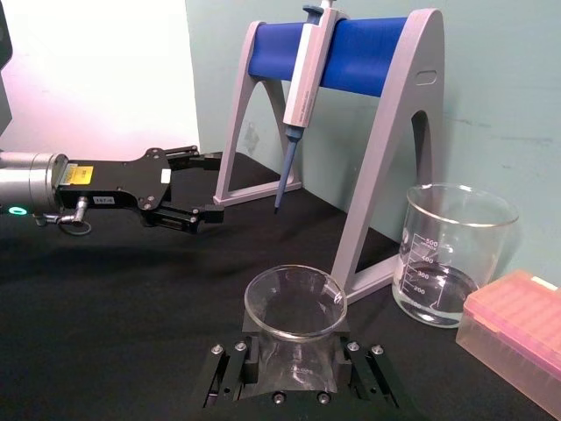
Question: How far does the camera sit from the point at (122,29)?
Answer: The point at (122,29) sits 0.876 m from the camera.

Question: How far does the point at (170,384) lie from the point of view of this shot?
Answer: From the lens, the point at (170,384) is about 0.273 m away.

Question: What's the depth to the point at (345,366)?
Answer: From the lens, the point at (345,366) is about 0.136 m away.

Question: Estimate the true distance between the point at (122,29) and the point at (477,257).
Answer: The straight-line distance between the point at (122,29) and the point at (477,257) is 0.958 m.

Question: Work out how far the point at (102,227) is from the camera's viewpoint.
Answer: The image puts the point at (102,227) at a depth of 0.498 m.

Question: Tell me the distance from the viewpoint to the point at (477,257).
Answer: From where the picture was taken, the point at (477,257) is about 0.296 m away.

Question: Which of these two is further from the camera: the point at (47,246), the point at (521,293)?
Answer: Of the point at (47,246) and the point at (521,293), the one farther from the camera is the point at (47,246).

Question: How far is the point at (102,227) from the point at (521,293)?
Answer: The point at (521,293) lies at a distance from the point at (102,227) of about 0.511 m.

